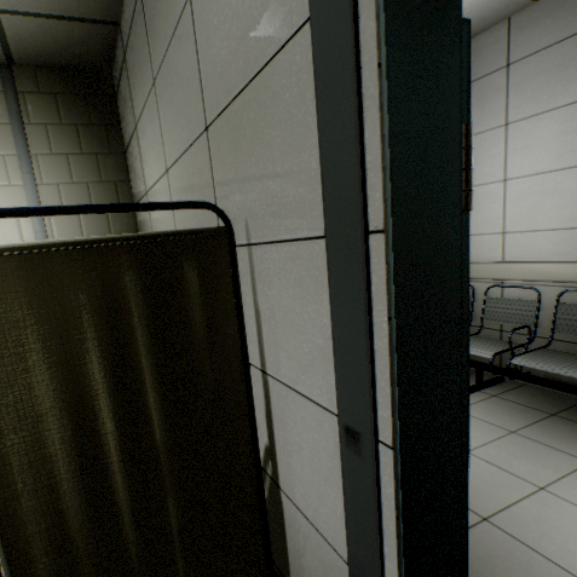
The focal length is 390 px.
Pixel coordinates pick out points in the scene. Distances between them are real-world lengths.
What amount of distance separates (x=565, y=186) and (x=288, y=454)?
3.45 m

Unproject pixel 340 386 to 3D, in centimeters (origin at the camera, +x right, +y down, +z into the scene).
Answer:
(13, 26, 101)

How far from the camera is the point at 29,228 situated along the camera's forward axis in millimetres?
3335

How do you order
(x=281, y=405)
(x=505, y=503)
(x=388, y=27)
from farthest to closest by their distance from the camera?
(x=505, y=503), (x=281, y=405), (x=388, y=27)

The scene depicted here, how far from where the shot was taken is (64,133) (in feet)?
11.3

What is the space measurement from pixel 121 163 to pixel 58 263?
3034 millimetres

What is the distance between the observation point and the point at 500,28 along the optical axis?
12.8 ft

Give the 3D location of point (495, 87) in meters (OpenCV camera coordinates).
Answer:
(1.88, -1.82, 3.98)

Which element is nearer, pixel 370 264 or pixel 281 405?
pixel 370 264

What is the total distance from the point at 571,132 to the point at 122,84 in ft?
12.0

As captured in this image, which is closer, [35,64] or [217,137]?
[217,137]

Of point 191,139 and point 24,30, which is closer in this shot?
point 191,139

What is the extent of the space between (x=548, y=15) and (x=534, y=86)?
1.63 feet

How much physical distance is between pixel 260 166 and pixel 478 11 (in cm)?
341

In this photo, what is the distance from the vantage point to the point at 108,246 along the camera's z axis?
112cm

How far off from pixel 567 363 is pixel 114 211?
3427 millimetres

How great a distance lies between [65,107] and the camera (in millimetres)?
3452

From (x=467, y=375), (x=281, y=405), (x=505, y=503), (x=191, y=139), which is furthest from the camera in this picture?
(x=505, y=503)

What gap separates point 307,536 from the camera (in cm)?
135

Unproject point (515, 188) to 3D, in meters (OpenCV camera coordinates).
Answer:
(2.07, -0.89, 3.90)

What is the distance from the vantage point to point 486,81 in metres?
4.04

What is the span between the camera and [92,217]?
358cm

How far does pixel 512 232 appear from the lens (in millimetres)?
3963
